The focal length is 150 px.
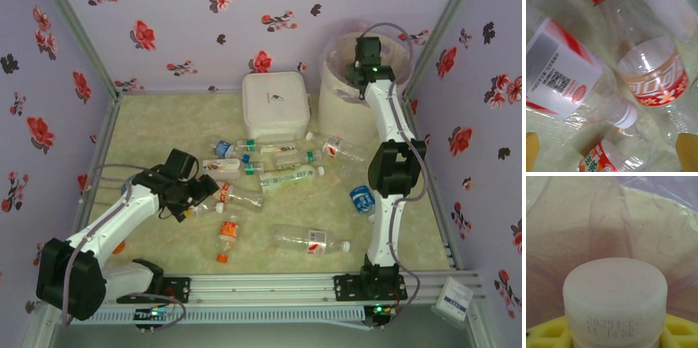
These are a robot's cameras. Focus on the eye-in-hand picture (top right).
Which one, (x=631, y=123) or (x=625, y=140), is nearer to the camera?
(x=631, y=123)

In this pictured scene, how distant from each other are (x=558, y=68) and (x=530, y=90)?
0.86 inches

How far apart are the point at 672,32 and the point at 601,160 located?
18.3cm

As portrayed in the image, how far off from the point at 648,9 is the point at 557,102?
0.142 m

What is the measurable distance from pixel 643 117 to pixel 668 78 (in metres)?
0.110

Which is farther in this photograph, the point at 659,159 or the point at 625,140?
the point at 659,159

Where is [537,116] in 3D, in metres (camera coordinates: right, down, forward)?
(-0.082, 0.034, 0.156)

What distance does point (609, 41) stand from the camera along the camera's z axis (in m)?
0.160

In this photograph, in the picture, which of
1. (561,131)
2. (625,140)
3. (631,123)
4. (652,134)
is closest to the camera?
(631,123)

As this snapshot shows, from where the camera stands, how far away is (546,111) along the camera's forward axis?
98 mm

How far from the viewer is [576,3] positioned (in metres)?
0.134

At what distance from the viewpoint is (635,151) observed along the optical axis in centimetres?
24.7

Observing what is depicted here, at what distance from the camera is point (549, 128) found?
0.547 feet

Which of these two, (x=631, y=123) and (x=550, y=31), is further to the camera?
(x=631, y=123)

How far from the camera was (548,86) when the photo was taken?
3.48 inches

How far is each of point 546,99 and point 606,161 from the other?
11.4 cm

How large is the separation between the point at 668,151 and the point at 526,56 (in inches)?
11.81

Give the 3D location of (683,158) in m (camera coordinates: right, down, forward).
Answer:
(0.043, 0.043, 0.087)

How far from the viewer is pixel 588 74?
10.0 cm

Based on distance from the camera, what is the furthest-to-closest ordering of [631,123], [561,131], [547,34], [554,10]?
[561,131]
[631,123]
[554,10]
[547,34]

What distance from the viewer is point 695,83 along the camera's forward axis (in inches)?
9.66

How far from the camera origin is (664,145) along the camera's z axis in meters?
0.275

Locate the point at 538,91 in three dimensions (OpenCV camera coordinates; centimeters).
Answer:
(-4.5, 0.4, 8.7)
